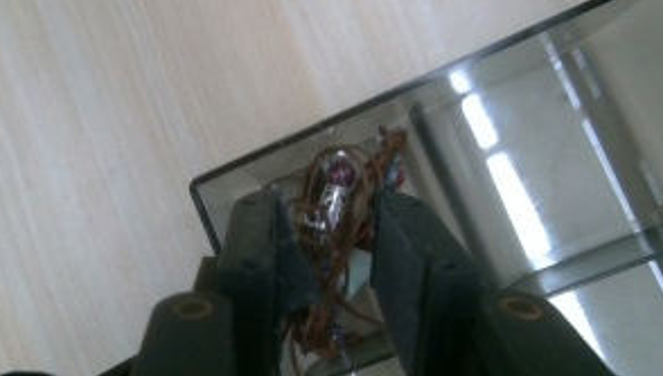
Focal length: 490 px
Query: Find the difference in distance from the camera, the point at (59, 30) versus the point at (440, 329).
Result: 9.3 cm
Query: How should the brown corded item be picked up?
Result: Gently, without snagging the cords
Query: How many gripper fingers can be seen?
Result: Two gripper fingers can be seen.
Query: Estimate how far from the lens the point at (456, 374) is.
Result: 7.8 cm
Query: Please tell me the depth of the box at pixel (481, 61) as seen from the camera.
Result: 12.2 cm
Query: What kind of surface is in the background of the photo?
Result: A light wood-grain surface
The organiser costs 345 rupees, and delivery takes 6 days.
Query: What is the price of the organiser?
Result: 345 rupees
